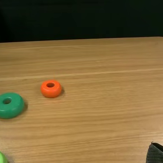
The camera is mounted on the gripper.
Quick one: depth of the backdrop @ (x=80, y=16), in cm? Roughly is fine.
70 centimetres
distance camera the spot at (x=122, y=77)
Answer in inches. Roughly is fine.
17 inches
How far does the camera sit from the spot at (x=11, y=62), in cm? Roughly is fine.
46 centimetres
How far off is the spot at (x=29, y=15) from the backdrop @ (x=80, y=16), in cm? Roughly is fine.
20 centimetres
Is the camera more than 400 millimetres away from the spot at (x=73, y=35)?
yes
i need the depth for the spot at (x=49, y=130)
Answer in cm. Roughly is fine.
28 centimetres
